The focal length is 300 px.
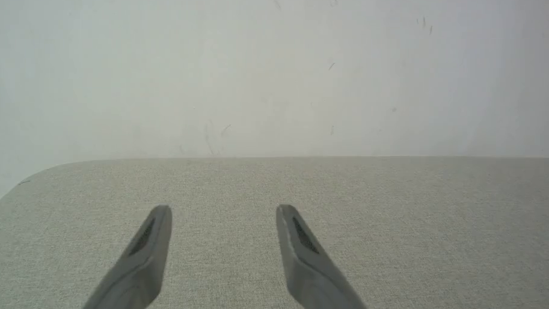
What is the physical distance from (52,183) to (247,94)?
1.208 feet

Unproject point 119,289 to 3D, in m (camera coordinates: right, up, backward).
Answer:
(-0.037, -0.032, -0.065)

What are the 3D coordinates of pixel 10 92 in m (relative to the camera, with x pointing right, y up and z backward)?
(-0.491, 0.119, -0.489)

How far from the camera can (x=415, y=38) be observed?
0.602m

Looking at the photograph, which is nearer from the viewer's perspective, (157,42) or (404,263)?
(404,263)

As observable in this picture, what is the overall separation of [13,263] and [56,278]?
5.5cm

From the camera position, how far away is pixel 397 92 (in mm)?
650

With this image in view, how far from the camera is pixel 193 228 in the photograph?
0.292 metres

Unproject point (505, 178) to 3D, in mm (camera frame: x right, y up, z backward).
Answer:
(320, -34, -450)

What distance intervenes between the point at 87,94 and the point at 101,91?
0.028 meters

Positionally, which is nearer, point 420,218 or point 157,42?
point 420,218

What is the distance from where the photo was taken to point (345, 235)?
0.982 ft

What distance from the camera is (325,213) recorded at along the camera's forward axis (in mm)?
328

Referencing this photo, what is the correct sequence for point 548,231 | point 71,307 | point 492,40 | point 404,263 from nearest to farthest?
1. point 71,307
2. point 404,263
3. point 548,231
4. point 492,40

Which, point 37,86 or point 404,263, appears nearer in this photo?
point 404,263

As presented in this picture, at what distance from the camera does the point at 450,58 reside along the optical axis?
637 mm

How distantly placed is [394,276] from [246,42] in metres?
0.442

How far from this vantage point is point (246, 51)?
0.548 m

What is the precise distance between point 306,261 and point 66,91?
1.994 feet

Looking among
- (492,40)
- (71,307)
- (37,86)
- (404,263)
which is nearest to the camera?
(71,307)

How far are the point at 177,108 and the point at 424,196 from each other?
44.2cm

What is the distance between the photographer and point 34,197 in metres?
0.340

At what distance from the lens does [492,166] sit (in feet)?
1.603
